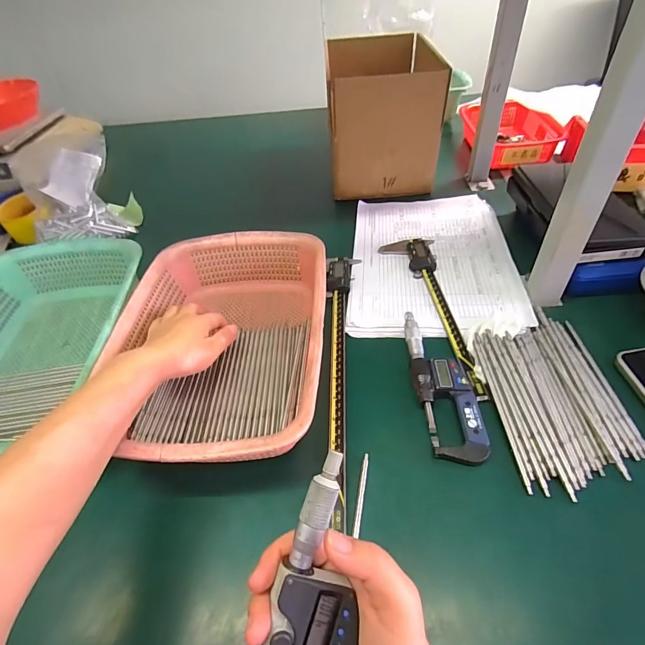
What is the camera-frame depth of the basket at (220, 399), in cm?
43.3
